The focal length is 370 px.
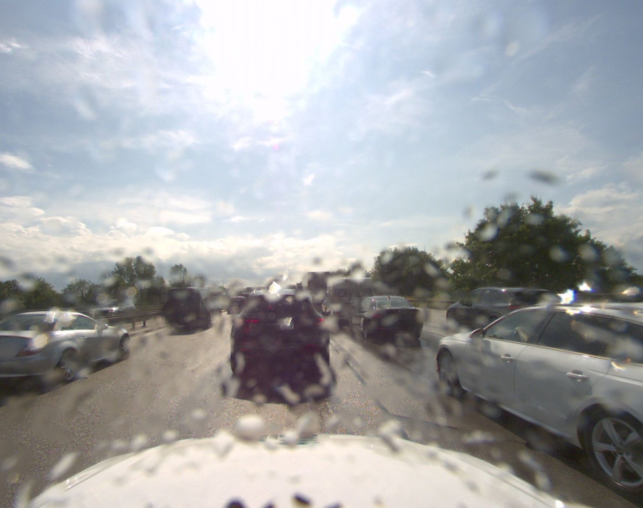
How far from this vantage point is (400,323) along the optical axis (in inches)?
456

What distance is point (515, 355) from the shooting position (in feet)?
13.7

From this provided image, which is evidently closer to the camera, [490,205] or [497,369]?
[497,369]

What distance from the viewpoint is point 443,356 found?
583 cm

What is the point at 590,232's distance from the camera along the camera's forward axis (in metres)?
32.7

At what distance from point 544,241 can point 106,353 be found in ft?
102

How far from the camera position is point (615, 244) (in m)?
31.2

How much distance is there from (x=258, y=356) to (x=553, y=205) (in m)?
32.3

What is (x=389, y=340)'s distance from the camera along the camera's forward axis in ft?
39.1

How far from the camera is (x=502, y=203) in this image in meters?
34.8

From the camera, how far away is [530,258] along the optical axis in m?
32.5

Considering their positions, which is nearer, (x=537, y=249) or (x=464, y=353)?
(x=464, y=353)

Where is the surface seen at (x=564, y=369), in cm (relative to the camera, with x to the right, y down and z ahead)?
(215, 104, 351)

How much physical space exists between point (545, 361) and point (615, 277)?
35.8 meters

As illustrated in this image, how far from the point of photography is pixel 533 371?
3.85 meters

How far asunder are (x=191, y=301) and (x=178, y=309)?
0.69 metres

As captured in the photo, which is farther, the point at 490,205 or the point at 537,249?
the point at 490,205

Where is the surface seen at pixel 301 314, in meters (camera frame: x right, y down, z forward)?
(-0.38, 1.07, 6.49)

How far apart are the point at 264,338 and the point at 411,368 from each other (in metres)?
3.03

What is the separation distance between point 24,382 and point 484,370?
684cm

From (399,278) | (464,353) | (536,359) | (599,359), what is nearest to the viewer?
(599,359)

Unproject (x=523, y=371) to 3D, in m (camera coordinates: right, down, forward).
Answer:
(2.05, 1.22, 4.00)

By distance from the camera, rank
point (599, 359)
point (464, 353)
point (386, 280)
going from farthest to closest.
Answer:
point (386, 280) → point (464, 353) → point (599, 359)
